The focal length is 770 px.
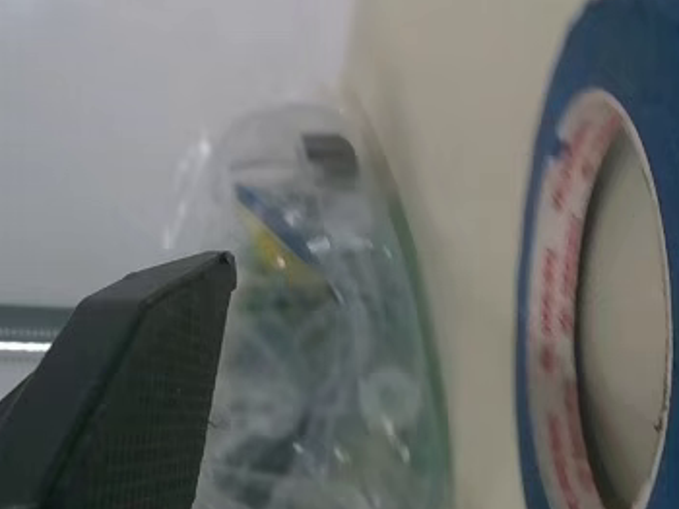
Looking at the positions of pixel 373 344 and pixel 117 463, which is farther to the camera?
pixel 373 344

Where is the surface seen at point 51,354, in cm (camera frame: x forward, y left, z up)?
(7.2, 2.6, -0.9)

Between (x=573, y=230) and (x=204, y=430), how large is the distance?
99 millimetres

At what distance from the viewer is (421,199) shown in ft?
1.082

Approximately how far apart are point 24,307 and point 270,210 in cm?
53.2

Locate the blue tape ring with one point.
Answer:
(672, 333)

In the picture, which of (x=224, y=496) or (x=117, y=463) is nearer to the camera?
(x=117, y=463)

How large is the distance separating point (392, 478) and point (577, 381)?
4.03 inches

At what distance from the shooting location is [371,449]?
25.6 centimetres

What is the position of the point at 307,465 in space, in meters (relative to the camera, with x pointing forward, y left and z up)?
(0.269, 0.010, -0.072)

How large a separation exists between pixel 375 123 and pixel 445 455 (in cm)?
21.8

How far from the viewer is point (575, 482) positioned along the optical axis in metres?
0.148

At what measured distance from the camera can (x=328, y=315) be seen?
0.295 m

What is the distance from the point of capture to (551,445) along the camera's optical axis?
0.158m

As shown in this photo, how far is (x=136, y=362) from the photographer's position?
0.242 feet

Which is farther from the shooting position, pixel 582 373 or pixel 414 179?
pixel 414 179

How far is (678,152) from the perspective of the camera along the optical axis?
8.3 cm

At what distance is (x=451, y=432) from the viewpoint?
0.909 feet
